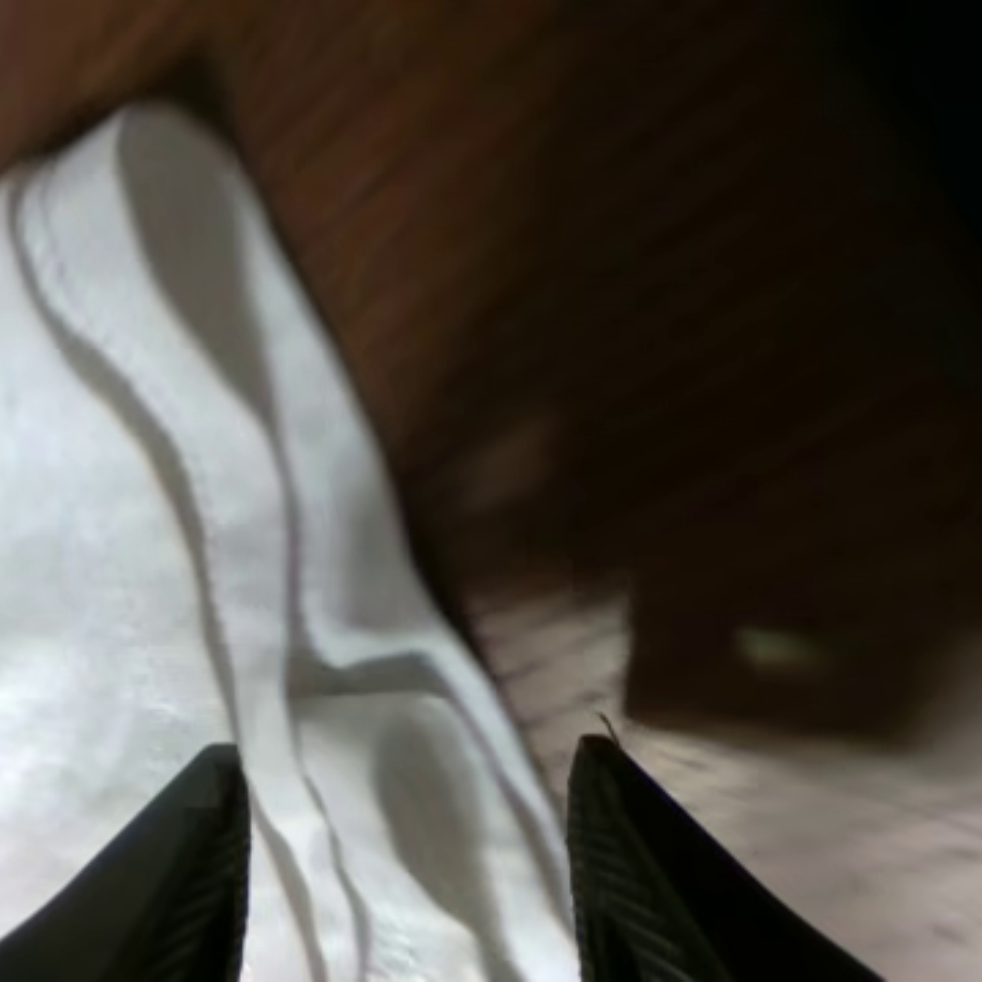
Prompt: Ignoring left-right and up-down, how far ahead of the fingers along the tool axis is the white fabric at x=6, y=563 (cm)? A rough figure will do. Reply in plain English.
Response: Looking down the gripper's axis, the fingertips are behind the white fabric at x=6, y=563 by 6 centimeters.

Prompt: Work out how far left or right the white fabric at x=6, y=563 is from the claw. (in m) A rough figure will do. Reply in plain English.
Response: The sideways correction needed to align the end effector with the white fabric at x=6, y=563 is 0.07 meters left.

